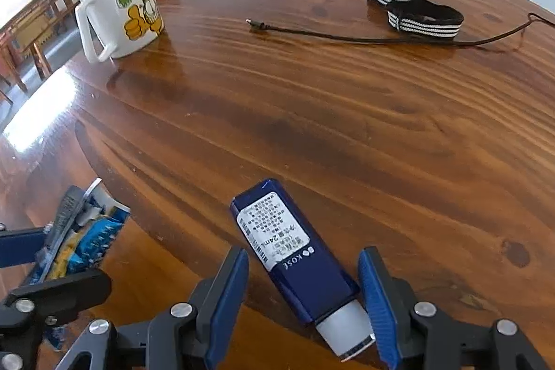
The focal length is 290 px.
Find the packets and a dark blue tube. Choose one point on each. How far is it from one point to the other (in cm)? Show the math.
Packets: pixel (87, 231), depth ≈ 10.4 cm
Dark blue tube: pixel (280, 241), depth ≈ 12.0 cm
Offset across the image ≈ 8.8 cm
Depth offset = 12.0 − 10.4 = 1.6 cm
Straight-line distance = √(offset across the image² + depth offset²) = √(8.8² + 1.6²) = 8.9 cm
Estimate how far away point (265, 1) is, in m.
0.29
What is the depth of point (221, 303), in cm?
8.4
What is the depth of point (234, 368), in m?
0.11
